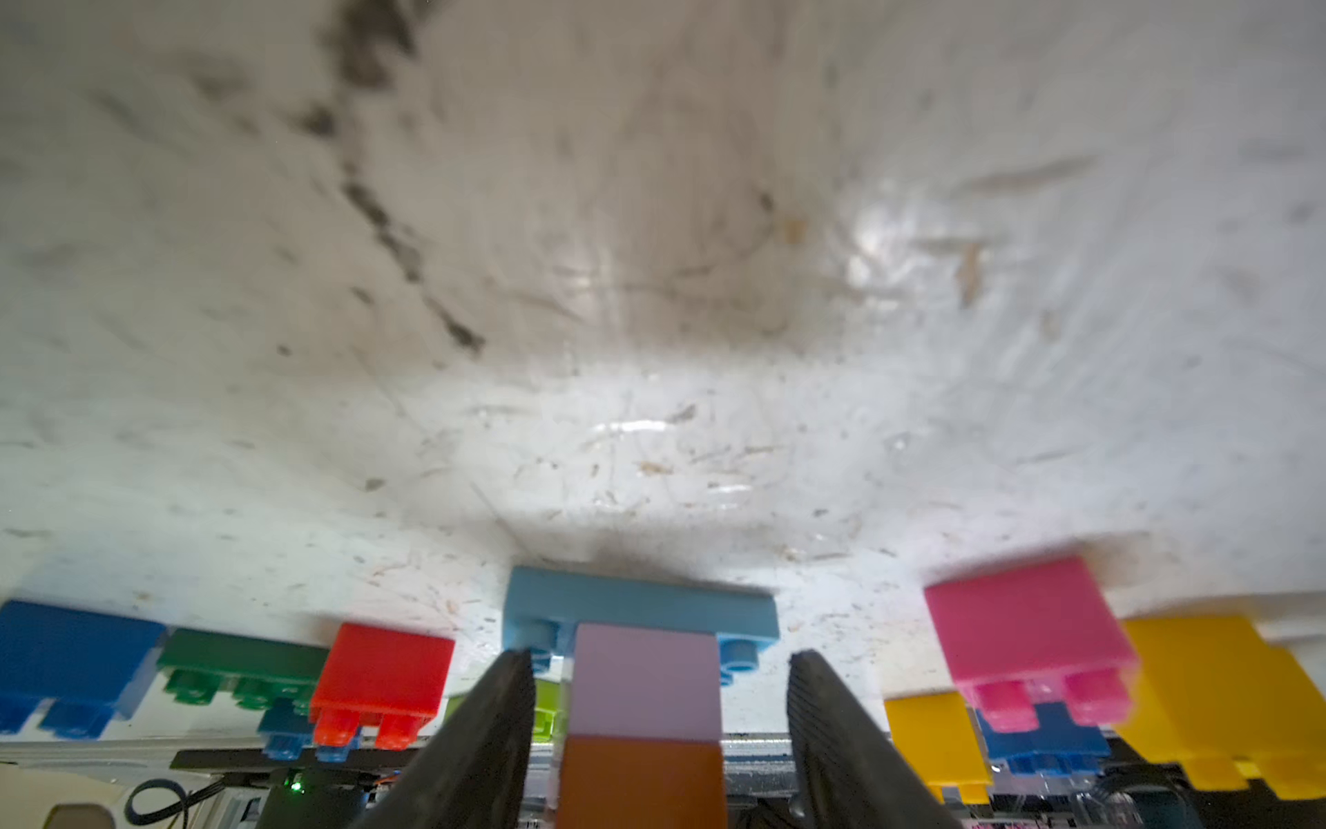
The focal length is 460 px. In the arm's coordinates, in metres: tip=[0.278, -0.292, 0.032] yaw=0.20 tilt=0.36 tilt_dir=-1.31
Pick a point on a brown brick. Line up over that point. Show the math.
Brown brick: at (641, 782)
Spot straight below the gripper: (661, 675)
Error right in the picture ≈ -0.004 m
Error up in the picture ≈ -0.002 m
Picture right, in the arm's axes = (cos(yaw), sin(yaw)) = (cos(0.20), sin(0.20)) = (0.980, 0.199)
Picture up, in the arm's axes = (-sin(yaw), cos(yaw)) = (-0.199, 0.980)
Move = error right · picture right + error up · picture up = -0.004 · (0.980, 0.199) + (-0.002) · (-0.199, 0.980) = (-0.004, -0.003) m
Goal = tip + move = (0.278, -0.292) + (-0.004, -0.003) = (0.274, -0.295) m
Length of the move = √((-0.004)² + (-0.003)²) = 0.005 m
Lined up before moving (within 0.02 m)? 0.005 < 0.02, so yes
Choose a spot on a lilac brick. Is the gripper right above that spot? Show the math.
Lilac brick: at (646, 678)
Spot straight below the gripper: (661, 675)
Error right in the picture ≈ -0.003 m
Error up in the picture ≈ 0.000 m
Picture right, in the arm's axes = (cos(yaw), sin(yaw)) = (cos(0.20), sin(0.20)) = (0.980, 0.199)
Picture up, in the arm's axes = (-sin(yaw), cos(yaw)) = (-0.199, 0.980)
Move = error right · picture right + error up · picture up = -0.003 · (0.980, 0.199) + 0.000 · (-0.199, 0.980) = (-0.003, -0.001) m
Goal = tip + move = (0.278, -0.292) + (-0.003, -0.001) = (0.275, -0.293) m
Length of the move = √((-0.003)² + (-0.001)²) = 0.003 m
Lined up (within 0.02 m)? 0.003 < 0.02, so yes
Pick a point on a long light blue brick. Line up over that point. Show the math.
Long light blue brick: at (639, 599)
Spot straight below the gripper: (661, 675)
Error right in the picture ≈ -0.004 m
Error up in the picture ≈ 0.003 m
Picture right, in the arm's axes = (cos(yaw), sin(yaw)) = (cos(0.20), sin(0.20)) = (0.980, 0.199)
Picture up, in the arm's axes = (-sin(yaw), cos(yaw)) = (-0.199, 0.980)
Move = error right · picture right + error up · picture up = -0.004 · (0.980, 0.199) + 0.003 · (-0.199, 0.980) = (-0.005, 0.002) m
Goal = tip + move = (0.278, -0.292) + (-0.005, 0.002) = (0.273, -0.290) m
Length of the move = √((-0.005)² + 0.002²) = 0.005 m
Lined up before moving (within 0.02 m)? 0.005 < 0.02, so yes
